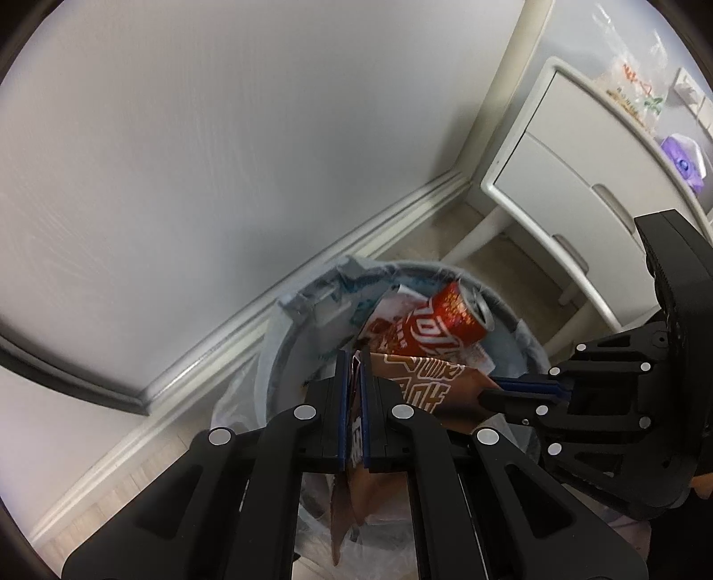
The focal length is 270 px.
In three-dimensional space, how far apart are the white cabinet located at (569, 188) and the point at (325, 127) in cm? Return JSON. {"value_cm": 35.0}
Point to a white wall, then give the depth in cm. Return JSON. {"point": [223, 155], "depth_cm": 19.6}
